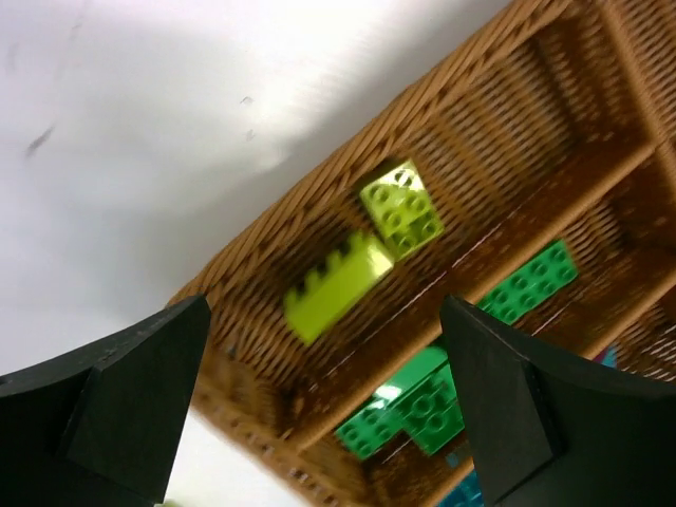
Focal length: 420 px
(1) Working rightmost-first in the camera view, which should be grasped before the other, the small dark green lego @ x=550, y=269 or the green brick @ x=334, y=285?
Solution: the small dark green lego
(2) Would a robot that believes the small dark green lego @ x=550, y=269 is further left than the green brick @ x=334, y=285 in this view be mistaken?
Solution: yes
